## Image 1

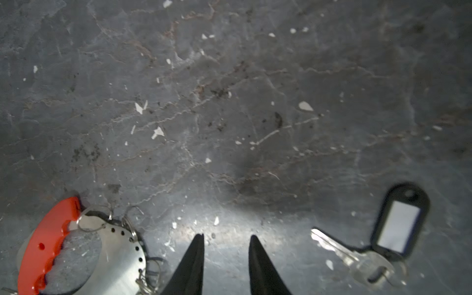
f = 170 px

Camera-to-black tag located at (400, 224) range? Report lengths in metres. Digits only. 0.106
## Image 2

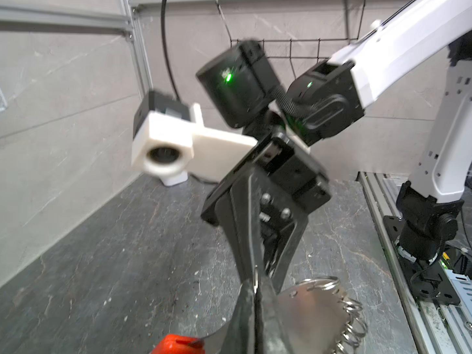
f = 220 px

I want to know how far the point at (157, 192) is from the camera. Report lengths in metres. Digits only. 0.675
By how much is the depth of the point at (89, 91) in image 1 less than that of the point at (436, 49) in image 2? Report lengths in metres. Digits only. 0.071
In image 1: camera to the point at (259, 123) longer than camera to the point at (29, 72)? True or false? False
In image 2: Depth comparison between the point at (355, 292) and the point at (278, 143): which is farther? point at (355, 292)
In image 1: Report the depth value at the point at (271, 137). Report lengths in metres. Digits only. 0.117
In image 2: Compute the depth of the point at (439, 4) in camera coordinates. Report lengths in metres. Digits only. 0.195
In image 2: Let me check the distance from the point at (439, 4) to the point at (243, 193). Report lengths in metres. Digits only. 0.268
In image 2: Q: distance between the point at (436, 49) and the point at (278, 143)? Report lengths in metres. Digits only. 0.221
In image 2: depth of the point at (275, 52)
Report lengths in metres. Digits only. 0.605
